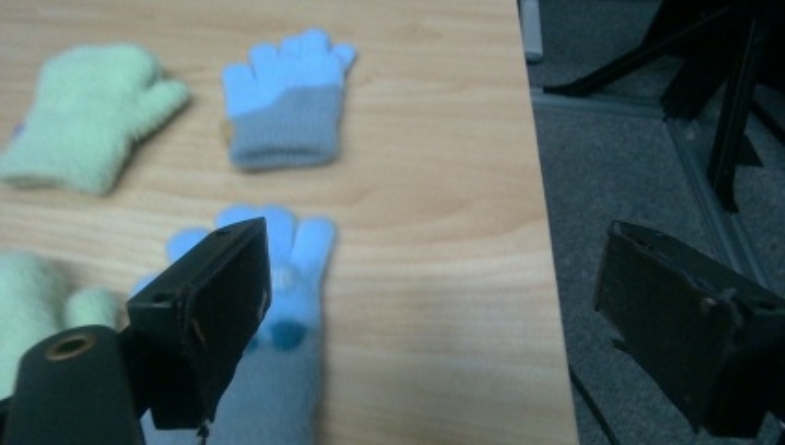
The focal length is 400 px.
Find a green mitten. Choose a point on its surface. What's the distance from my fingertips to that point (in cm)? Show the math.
Where the fingertips would meet: at (423, 245), depth ≈ 11.2 cm
Green mitten: at (104, 97), depth ≈ 22.9 cm
Forward = object depth - fingertip depth = 22.9 - 11.2 = 11.7 cm
Right of the fingertips ≈ -17.4 cm
Down from the fingertips ≈ -7.8 cm
Straight-line distance = √(forward² + right² + down²) = √(11.7² + (-17.4)² + (-7.8)²) = 22.4 cm
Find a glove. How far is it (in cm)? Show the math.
Position in the image: (282, 89)
Edges: (226, 103), (340, 96)
Apparent size = √((340 - 226)² + (103 - 96)²) = 114 px
Actual size ≈ 7.3 cm
Distance = focal length × actual size / apparent size = 400 × 7.3 / 114 = 25.6 cm
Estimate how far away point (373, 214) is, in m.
0.21
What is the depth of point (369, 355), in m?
0.17
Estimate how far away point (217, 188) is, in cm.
21.8
